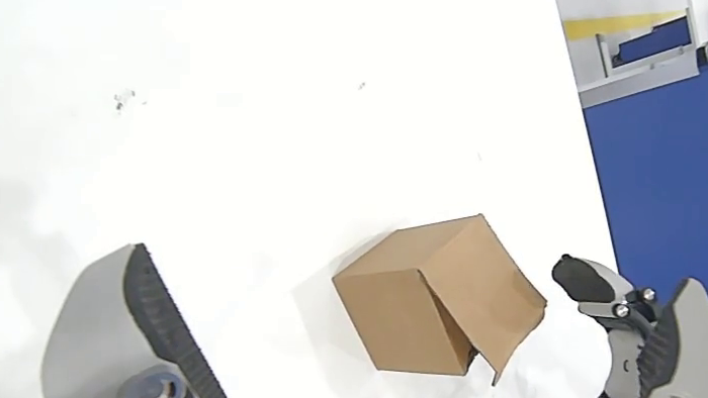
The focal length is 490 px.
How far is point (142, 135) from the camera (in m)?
0.247
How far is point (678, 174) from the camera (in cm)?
113.3
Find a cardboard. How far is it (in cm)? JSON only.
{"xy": [438, 295], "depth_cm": 28.8}
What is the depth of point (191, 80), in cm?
26.9
